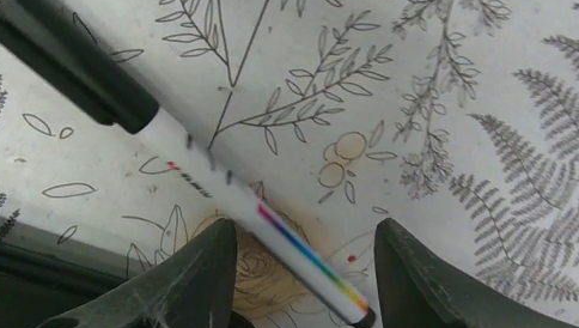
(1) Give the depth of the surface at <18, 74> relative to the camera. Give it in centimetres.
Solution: about 12.5 centimetres
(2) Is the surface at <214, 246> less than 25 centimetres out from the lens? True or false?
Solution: true
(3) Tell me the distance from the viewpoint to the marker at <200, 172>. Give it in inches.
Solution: about 5.6 inches
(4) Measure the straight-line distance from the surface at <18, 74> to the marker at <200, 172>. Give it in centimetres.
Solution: about 5.0 centimetres
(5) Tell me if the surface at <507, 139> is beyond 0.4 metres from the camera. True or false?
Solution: false
